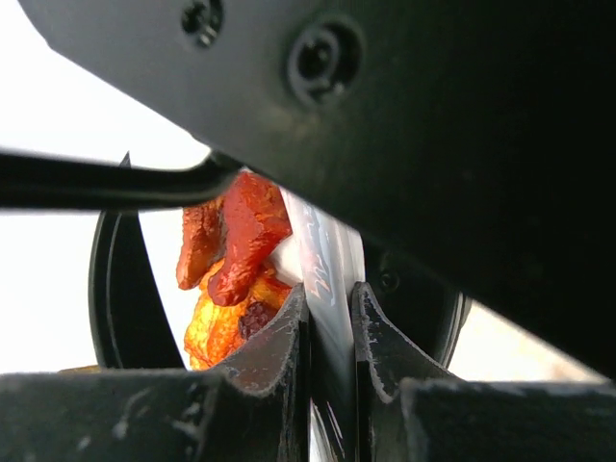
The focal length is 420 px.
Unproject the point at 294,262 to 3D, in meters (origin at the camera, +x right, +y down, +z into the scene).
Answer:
(-0.005, 0.013, 0.169)

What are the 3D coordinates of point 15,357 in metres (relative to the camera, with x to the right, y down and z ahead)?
(-0.399, 0.174, 0.603)

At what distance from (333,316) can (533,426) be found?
0.084 meters

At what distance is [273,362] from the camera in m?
0.080

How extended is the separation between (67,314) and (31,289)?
3.21 inches

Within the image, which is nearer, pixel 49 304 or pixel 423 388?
pixel 423 388

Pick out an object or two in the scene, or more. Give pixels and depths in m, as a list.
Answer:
- tilted white round plate [322, 245]: 0.112 m

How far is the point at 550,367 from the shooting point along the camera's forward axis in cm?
37.4

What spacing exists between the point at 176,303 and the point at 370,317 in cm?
17.4

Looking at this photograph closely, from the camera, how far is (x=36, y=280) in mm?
544

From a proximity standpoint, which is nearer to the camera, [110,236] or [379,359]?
[379,359]

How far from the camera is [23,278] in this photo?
530 millimetres

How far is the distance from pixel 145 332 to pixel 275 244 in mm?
176

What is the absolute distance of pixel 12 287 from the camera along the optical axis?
0.527 m

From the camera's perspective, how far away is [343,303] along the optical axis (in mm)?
116

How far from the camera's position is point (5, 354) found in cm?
58.8

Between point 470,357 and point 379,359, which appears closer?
point 379,359

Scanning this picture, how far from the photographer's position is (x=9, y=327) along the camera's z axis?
22.18 inches
